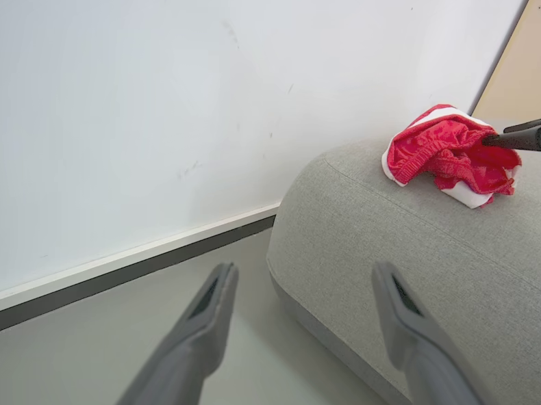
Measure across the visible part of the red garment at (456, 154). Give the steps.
True span ≈ 15.5 cm
Endpoints: (395, 136), (515, 173)
Apparent span = √((515 - 395)² + (173 - 136)²) = 126 px
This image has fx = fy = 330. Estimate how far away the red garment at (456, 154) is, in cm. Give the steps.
Depth = focal length · true span / apparent span = 330 · 15.5 / 126 = 40.6 cm
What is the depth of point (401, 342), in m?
0.082
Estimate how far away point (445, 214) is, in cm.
40.1
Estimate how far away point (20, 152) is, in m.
0.394
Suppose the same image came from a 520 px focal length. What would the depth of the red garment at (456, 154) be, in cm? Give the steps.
Depth = focal length · true span / apparent span = 520 · 15.5 / 126 = 64.0 cm
